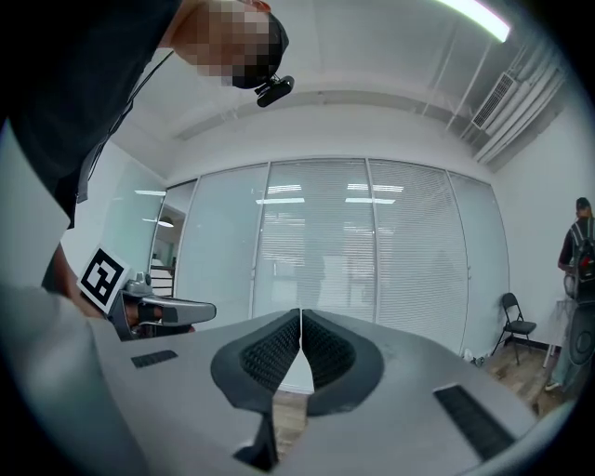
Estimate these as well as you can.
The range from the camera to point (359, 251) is 110.4 centimetres.
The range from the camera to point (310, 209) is 125.3 centimetres.
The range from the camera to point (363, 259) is 108.3 centimetres.
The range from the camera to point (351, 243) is 112.9 centimetres.
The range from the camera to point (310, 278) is 111.6 centimetres.
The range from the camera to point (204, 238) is 136.3 centimetres.
